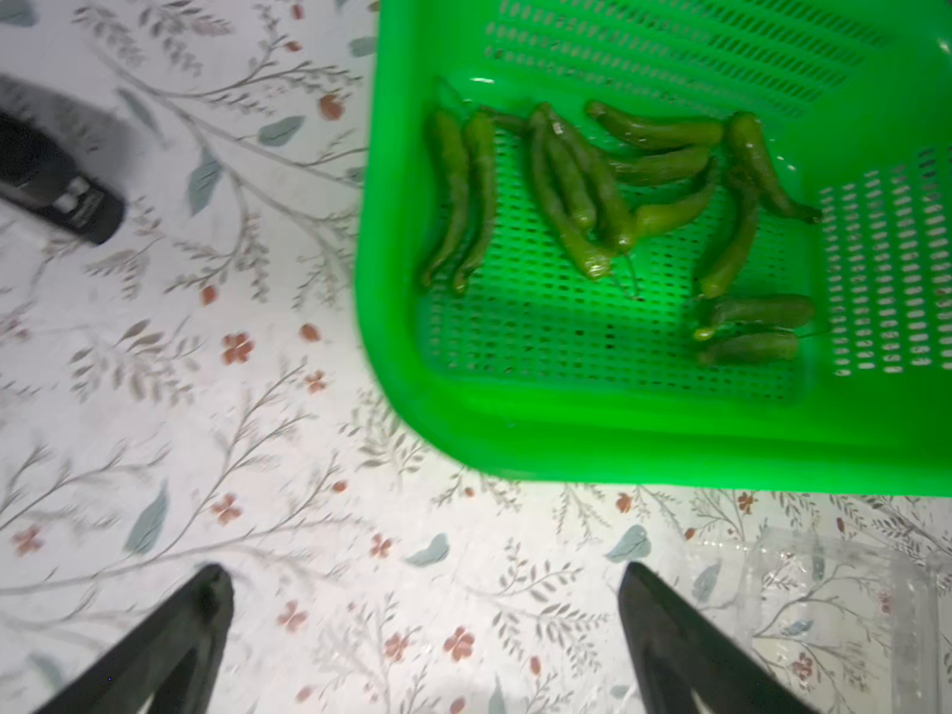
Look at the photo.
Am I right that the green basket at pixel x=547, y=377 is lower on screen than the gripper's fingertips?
No.
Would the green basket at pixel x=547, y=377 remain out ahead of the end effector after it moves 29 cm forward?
No.
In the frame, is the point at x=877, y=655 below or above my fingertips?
Below.
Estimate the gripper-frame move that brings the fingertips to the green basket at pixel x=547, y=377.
7.9 cm to the right; 3.7 cm down; 15.5 cm forward.
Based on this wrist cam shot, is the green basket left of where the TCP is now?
No.
